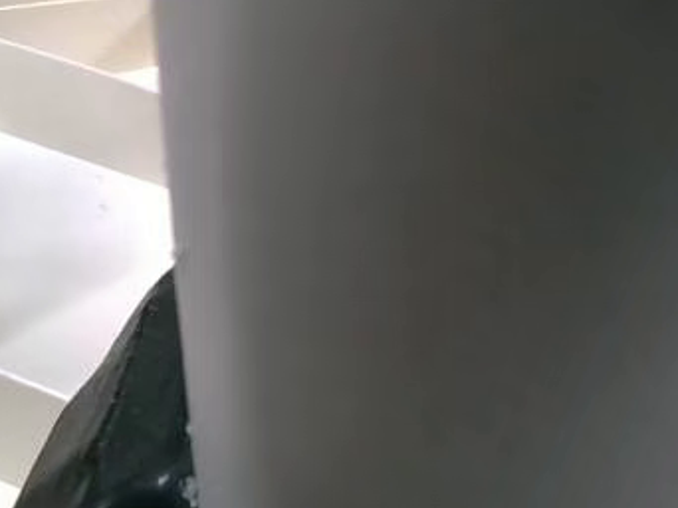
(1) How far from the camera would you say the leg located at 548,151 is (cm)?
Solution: 5.2 cm.
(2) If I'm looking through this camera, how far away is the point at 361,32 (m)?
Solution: 0.050 m.
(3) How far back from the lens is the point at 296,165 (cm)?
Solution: 5.6 cm.
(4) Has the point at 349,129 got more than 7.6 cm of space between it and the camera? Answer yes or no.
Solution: No.
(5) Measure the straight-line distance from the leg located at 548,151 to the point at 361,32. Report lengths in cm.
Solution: 1.4 cm.
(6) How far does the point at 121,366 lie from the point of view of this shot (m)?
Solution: 0.070 m.
